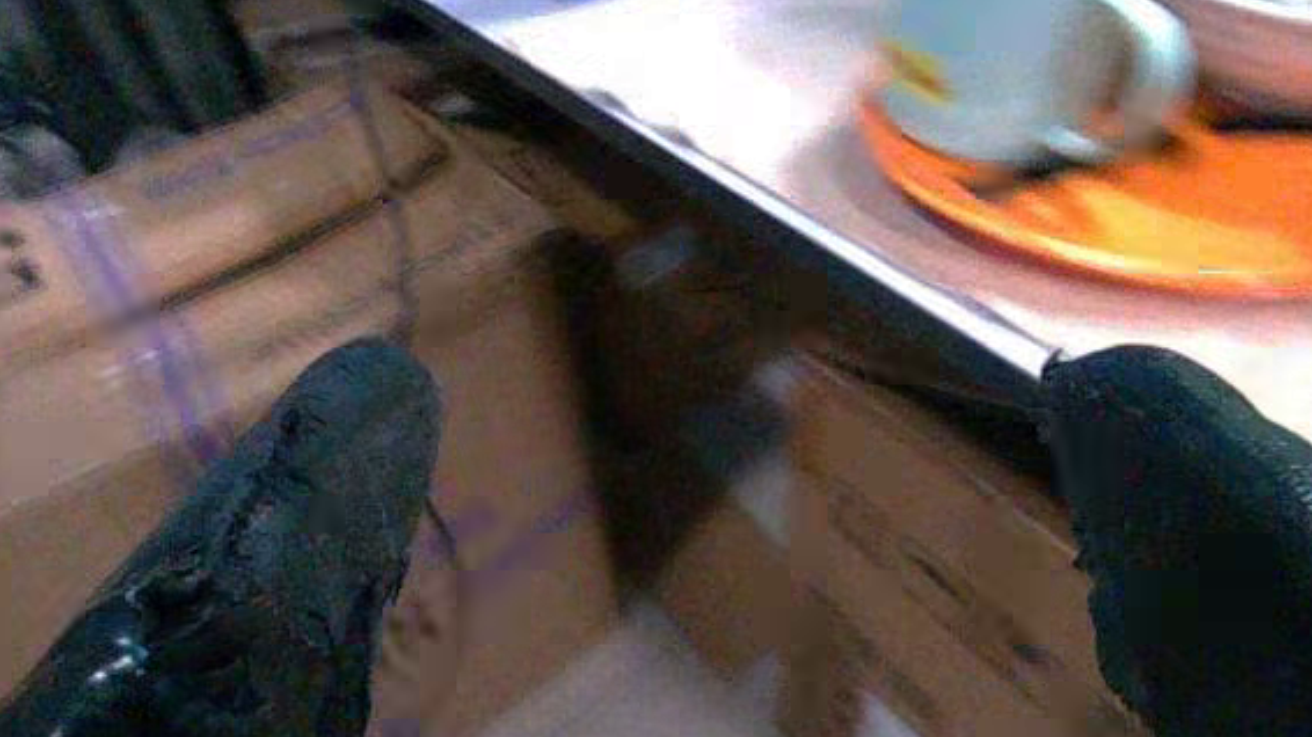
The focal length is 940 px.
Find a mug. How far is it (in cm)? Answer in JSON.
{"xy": [1007, 56], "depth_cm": 29.4}
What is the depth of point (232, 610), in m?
0.06
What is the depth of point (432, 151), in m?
0.75
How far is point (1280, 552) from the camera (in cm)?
6.5
